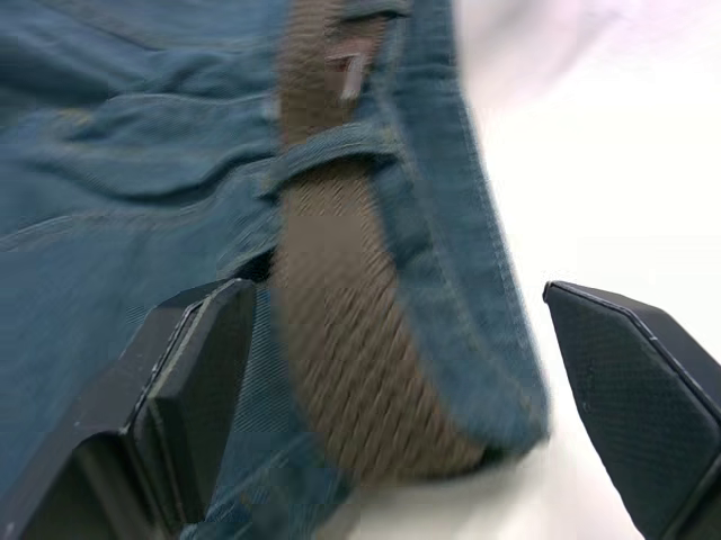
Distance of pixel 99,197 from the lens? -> 0.202 m.
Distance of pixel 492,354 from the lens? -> 0.128 m.
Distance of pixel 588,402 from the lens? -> 0.086 m.
